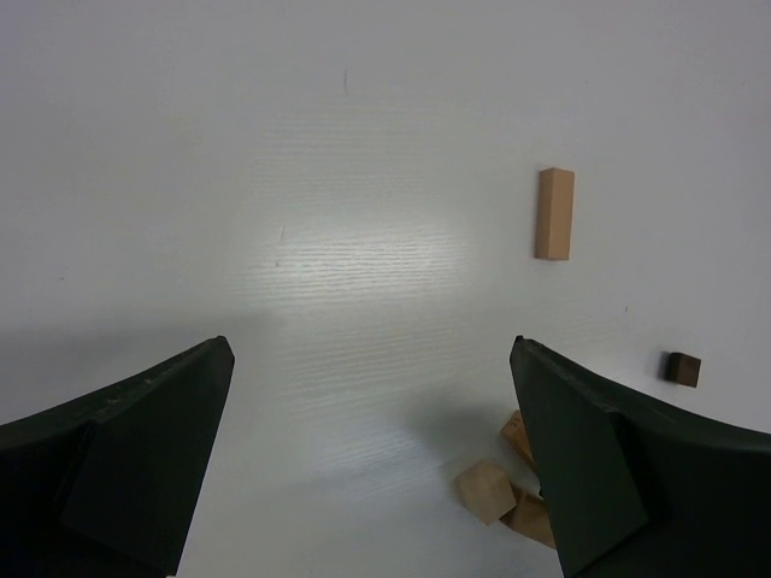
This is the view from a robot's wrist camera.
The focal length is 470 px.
If I stand where the camera is, which way do I move my hand to go from the tan cube seen at x=486, y=490 to the dark block seen at x=683, y=367, left or right?
1) right
2) left
Answer: 1) right
Which side of the tan cube seen at x=486, y=490, right or left as the camera sees it, would you poke so that it slides closer to the dark block seen at x=683, y=367?
1) left
2) right
Answer: 1) left
If y counts upward from the bottom of the image, does max(y of the dark block seen at x=683, y=367, y of the tan cube seen at x=486, y=490) equal the y of the dark block seen at x=683, y=367?
1) yes
2) no
Answer: 1) yes
